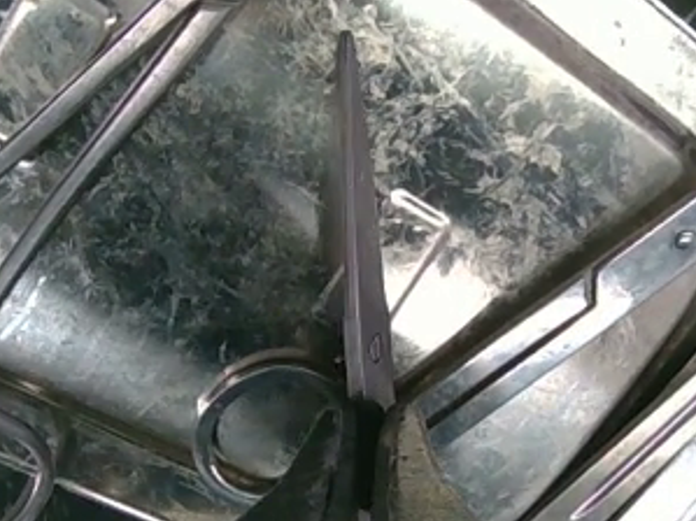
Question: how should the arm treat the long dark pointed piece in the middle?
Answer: Keep the tip clear of contact.

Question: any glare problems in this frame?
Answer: Yes, bright reflections wash out parts of the shiny metal, especially toward the upper right.

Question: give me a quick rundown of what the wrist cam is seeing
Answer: A shiny metal tray with a mottled, crystalline-looking surface fills most of the view, with several steel tools in and around it. A long dark tapered piece points up the middle from between the jaws at the bottom edge. There's also a metal finger ring near the bottom and a bent piece of wire-like metal near the center.

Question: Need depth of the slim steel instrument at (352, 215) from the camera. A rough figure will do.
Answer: The slim steel instrument at (352, 215) sits about 6 inches away.

